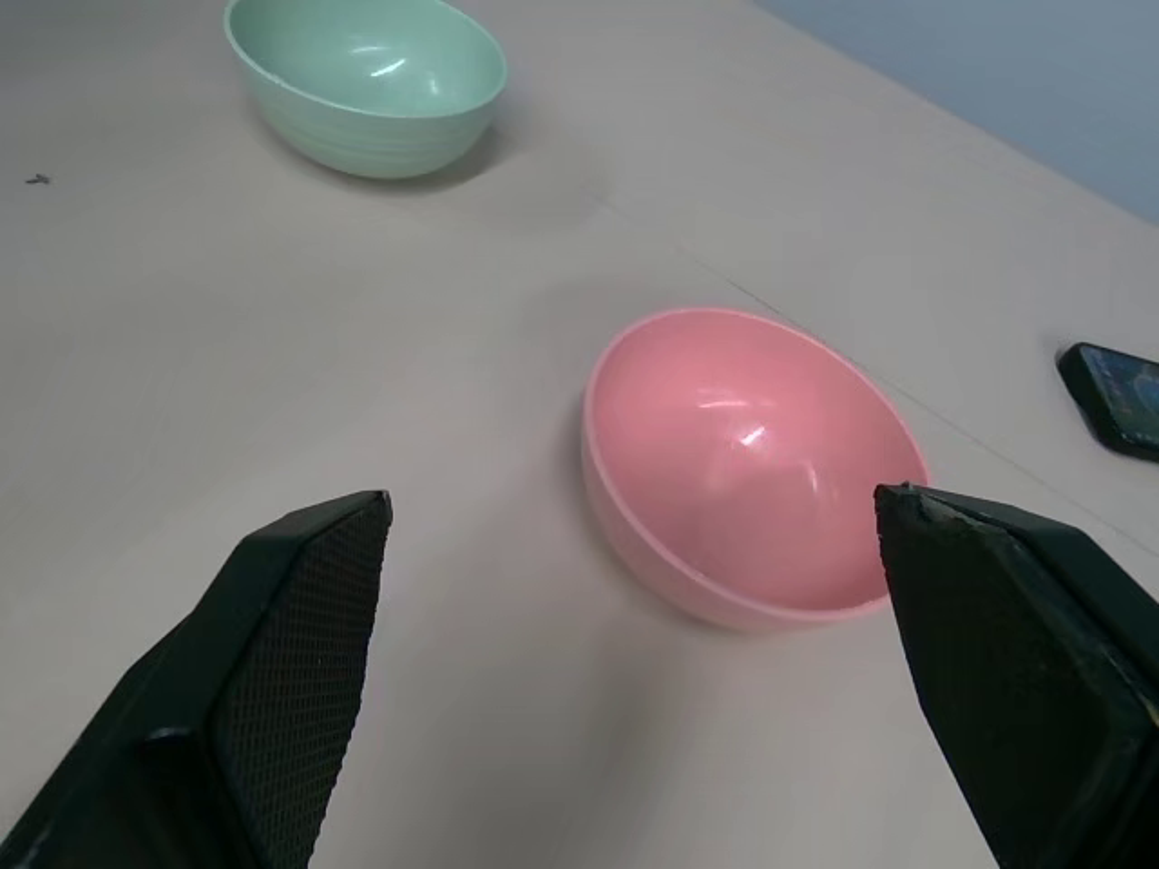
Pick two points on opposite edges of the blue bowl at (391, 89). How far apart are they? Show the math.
Physical size ≈ 12.4 cm
Edges: (249, 89), (502, 89)
Size in the image = 502 - 249 = 253 px
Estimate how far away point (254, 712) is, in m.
0.062
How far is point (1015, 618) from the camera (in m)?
0.068
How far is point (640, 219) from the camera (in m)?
0.412
